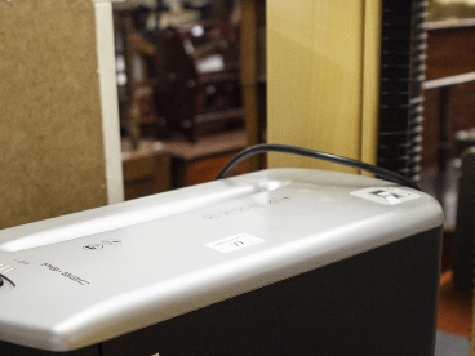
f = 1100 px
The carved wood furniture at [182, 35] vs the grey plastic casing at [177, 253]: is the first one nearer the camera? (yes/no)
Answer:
no
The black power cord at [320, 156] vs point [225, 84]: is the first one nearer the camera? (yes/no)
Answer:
yes
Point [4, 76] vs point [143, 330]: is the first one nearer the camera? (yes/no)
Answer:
no
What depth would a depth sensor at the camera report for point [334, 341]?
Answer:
82.0 centimetres
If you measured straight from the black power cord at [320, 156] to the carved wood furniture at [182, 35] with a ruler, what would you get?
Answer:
219.5 centimetres
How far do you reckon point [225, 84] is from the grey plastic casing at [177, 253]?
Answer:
262.9 centimetres
